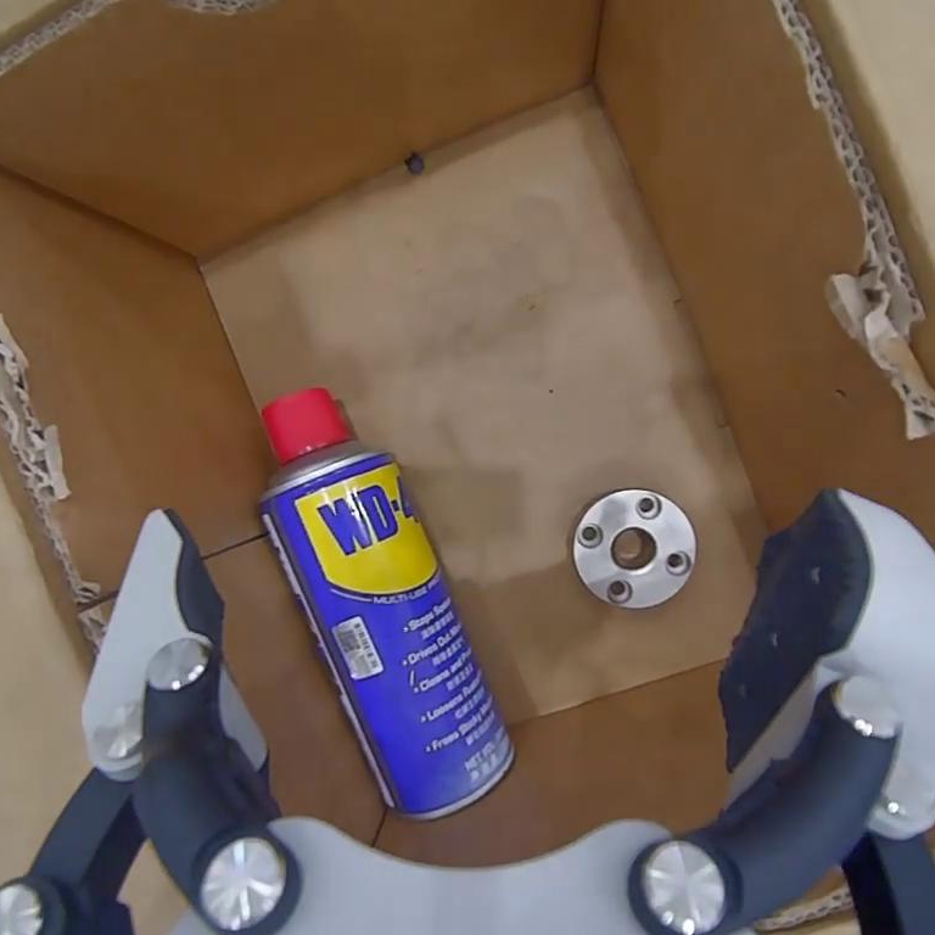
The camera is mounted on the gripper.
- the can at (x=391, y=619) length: 198 millimeters
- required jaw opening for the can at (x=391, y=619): 62 millimeters
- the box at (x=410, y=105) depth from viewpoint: 238 millimeters
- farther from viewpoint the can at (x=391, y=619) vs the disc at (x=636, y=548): The disc
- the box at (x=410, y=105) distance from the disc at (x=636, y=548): 221 millimeters
